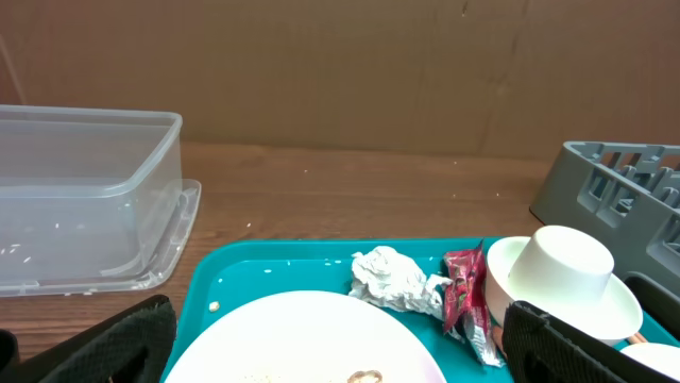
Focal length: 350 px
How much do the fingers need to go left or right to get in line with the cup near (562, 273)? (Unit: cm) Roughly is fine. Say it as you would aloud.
Seventeen centimetres to the right
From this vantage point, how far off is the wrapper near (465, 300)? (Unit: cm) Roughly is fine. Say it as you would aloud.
Twenty-seven centimetres
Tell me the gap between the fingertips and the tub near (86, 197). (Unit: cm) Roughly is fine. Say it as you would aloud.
Twenty-four centimetres
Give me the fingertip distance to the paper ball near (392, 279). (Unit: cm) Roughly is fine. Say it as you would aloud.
Twenty-two centimetres
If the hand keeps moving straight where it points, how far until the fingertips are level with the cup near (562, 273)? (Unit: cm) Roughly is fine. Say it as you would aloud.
Thirteen centimetres
